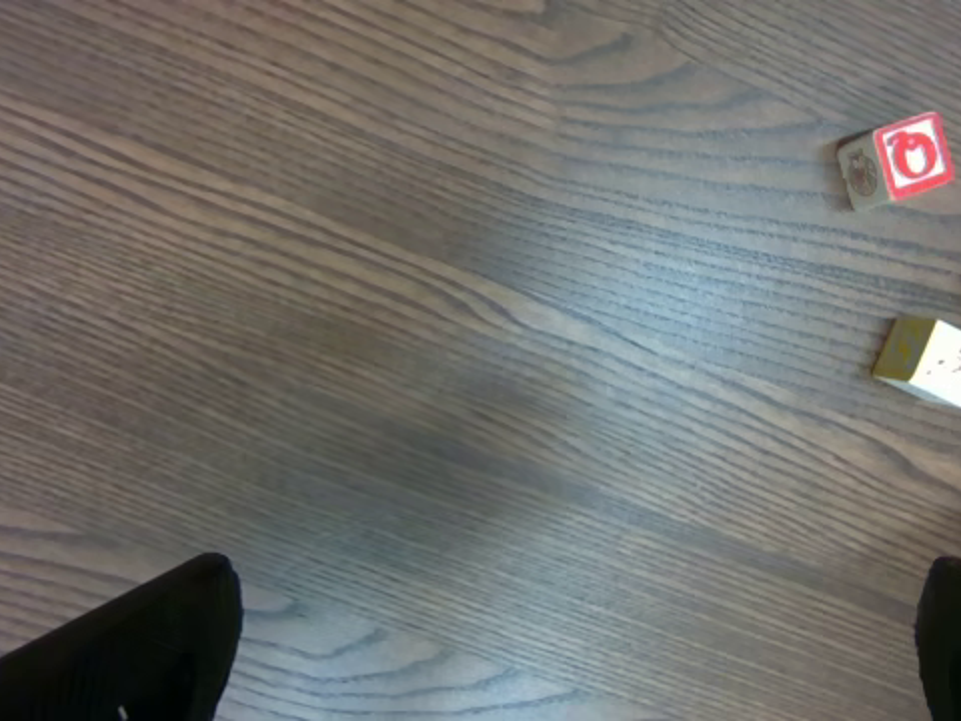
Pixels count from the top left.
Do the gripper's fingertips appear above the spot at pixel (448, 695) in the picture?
Yes.
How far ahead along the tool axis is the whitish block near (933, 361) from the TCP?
The whitish block near (933, 361): 17.4 cm.
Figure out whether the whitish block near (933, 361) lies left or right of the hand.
The whitish block near (933, 361)? right.
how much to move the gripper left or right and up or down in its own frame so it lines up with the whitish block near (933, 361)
It's 15.4 cm right and 4.7 cm down in the gripper's frame.
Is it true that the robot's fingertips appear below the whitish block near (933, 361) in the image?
Yes.
